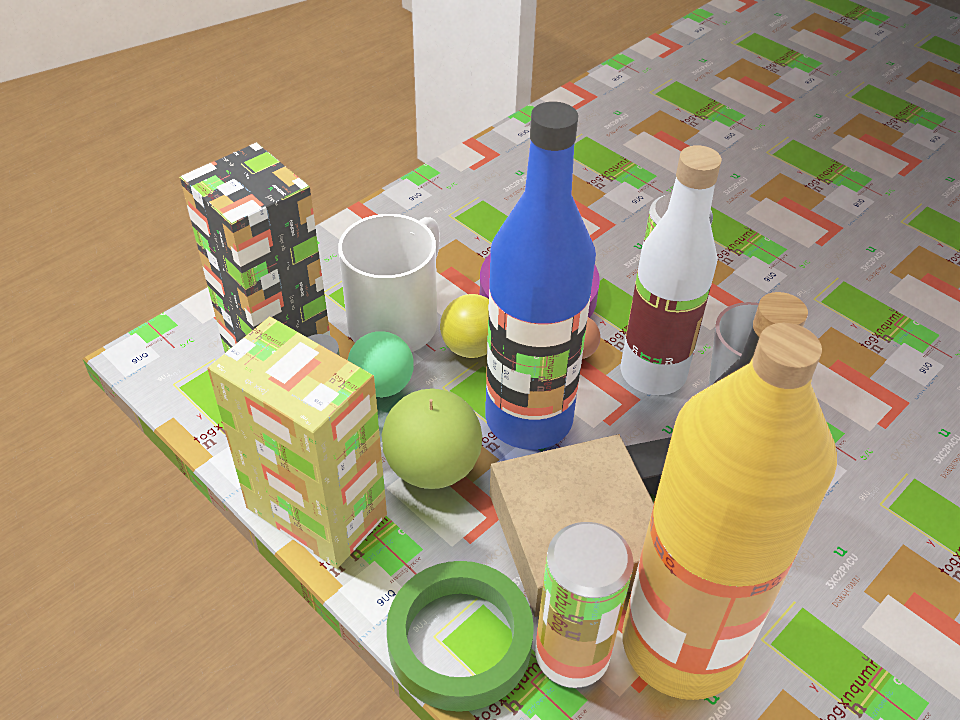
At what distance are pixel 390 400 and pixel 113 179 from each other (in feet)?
6.351

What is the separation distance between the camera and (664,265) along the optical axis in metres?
0.767

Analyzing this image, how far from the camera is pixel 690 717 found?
676 mm

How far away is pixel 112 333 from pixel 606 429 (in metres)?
1.606

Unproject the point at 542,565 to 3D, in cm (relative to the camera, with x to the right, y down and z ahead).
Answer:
(4.4, 14.6, 70.4)

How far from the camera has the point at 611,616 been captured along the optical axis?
61.8 cm

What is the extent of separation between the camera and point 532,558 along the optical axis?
0.708 m

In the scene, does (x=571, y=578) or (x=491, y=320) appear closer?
(x=571, y=578)

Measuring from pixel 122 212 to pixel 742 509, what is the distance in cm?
221.8

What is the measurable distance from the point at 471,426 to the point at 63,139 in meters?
2.263

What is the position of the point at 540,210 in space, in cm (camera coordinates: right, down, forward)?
(4.1, -10.1, 66.8)

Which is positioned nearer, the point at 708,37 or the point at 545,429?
the point at 545,429

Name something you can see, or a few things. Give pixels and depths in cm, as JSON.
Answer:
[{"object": "bottle", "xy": [729, 517], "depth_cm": 52.4}]

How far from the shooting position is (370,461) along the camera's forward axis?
713 millimetres

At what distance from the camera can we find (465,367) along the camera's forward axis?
0.888m

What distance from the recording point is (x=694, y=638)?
0.621 metres

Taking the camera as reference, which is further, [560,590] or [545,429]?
[545,429]

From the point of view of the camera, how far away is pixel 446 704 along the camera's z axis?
66.9cm
